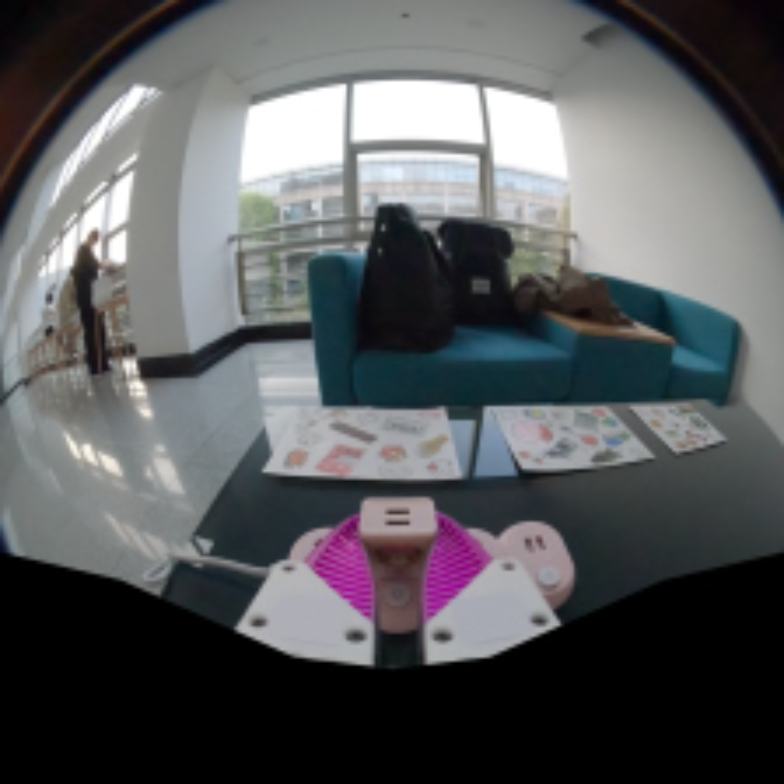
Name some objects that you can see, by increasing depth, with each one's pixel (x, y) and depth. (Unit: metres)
1. sticker sheet: [540, 439]; 0.352 m
2. sticker sheet: [323, 442]; 0.366 m
3. black backpack: [407, 288]; 0.701 m
4. teal sofa: [544, 358]; 0.724 m
5. brown jacket: [572, 292]; 0.770 m
6. black backpack: [477, 253]; 1.032 m

